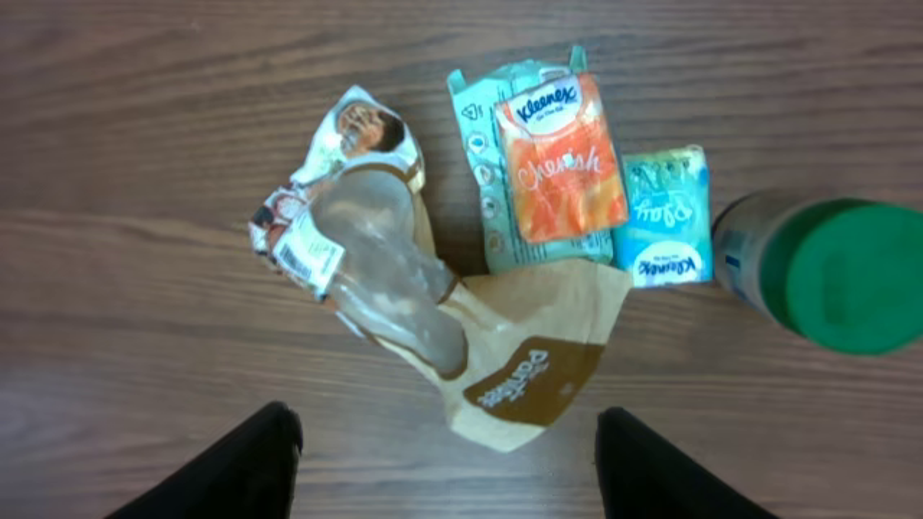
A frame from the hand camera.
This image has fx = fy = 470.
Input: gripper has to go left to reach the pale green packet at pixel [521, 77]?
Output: No
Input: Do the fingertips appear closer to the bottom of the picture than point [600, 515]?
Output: No
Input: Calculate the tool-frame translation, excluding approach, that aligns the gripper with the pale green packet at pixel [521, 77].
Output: 3.3 cm right, 5.5 cm up
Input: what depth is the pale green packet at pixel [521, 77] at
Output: 25.4 cm
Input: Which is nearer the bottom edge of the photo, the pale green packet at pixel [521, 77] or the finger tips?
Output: The finger tips
